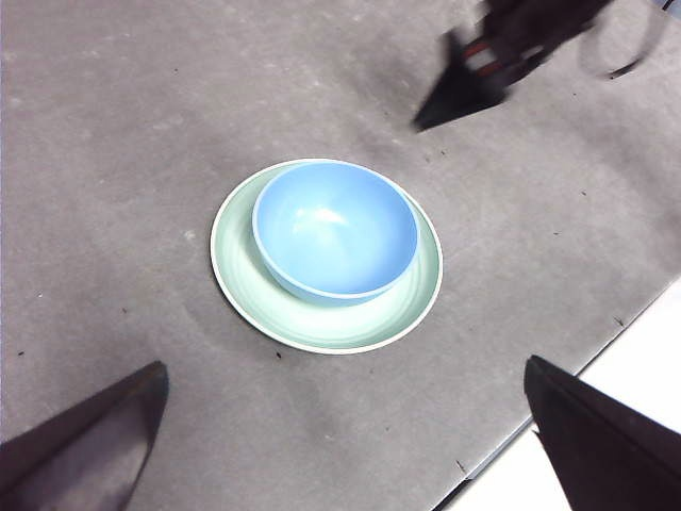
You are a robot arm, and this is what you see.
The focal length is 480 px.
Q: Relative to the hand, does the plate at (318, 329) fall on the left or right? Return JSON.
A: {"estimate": "left"}
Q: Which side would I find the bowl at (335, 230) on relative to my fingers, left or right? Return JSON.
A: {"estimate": "left"}
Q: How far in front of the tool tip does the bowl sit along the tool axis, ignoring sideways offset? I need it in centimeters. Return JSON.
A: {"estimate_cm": 32.2}
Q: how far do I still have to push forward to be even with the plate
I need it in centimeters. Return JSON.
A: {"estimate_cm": 23.9}
